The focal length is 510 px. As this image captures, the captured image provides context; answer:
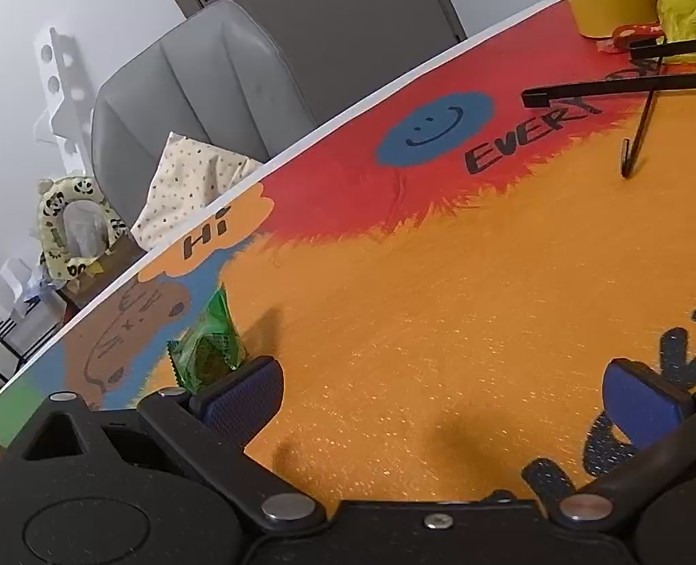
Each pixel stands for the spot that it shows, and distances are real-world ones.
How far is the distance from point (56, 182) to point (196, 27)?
867 millimetres

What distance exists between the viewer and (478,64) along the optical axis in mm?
401

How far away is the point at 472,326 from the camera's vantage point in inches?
8.51

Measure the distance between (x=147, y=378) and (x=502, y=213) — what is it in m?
0.26

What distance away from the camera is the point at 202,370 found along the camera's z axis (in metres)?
0.26

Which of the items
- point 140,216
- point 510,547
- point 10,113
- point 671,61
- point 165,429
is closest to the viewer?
point 510,547

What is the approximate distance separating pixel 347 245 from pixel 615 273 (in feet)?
0.54

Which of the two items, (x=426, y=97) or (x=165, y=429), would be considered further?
(x=426, y=97)

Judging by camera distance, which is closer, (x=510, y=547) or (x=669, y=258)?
(x=510, y=547)

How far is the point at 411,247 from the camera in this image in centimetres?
27.6

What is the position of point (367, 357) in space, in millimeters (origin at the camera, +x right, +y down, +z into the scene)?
(8, 35, 238)

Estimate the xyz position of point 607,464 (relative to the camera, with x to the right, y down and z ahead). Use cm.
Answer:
(8.2, 6.2, 14.3)

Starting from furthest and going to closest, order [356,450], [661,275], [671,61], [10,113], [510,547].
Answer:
1. [10,113]
2. [671,61]
3. [356,450]
4. [661,275]
5. [510,547]

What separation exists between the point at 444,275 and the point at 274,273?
13.1cm

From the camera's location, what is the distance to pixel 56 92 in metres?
1.51

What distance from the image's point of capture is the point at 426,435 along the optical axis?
0.19 meters

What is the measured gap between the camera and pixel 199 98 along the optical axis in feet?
3.14

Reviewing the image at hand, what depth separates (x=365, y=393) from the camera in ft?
0.73

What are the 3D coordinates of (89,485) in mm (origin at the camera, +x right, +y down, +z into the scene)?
(-38, 29, 62)

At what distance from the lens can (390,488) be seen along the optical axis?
184 millimetres

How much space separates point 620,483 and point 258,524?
4.9 cm

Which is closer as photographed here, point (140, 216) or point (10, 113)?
point (140, 216)

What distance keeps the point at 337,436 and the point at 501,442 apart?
7.4 centimetres
